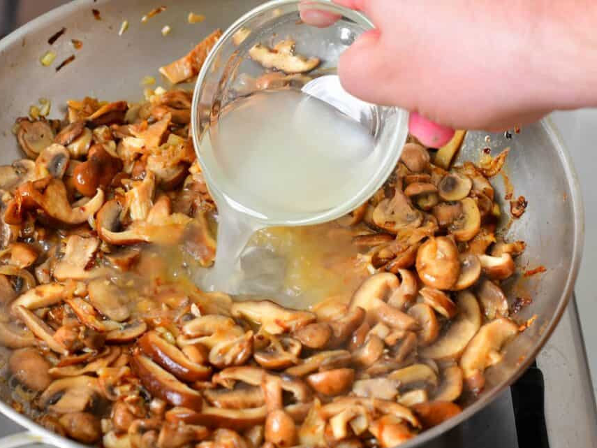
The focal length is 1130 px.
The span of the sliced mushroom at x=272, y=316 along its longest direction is 40 mm.
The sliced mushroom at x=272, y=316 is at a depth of 530 mm.
